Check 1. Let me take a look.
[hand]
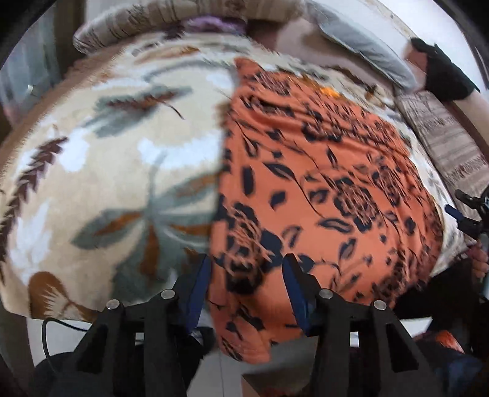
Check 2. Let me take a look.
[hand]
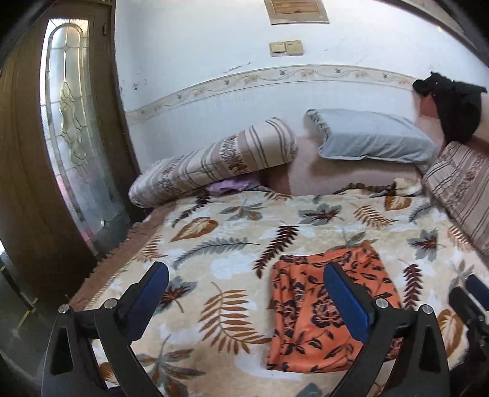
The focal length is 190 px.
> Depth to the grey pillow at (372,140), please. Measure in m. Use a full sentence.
The scene depth at the grey pillow at (372,140) is 0.561 m.
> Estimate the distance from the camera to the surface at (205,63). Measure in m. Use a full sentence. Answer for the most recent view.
The camera is separated from the surface at (205,63) by 0.856 m.
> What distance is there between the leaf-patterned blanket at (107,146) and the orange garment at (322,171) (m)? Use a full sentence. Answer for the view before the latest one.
Going straight from the leaf-patterned blanket at (107,146) to the orange garment at (322,171) covers 0.239 m.
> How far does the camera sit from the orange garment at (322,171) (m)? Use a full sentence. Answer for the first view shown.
The distance between the camera and the orange garment at (322,171) comes out to 0.202 m.
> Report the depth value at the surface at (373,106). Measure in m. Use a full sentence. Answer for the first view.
The surface at (373,106) appears at a camera distance of 0.521 m.
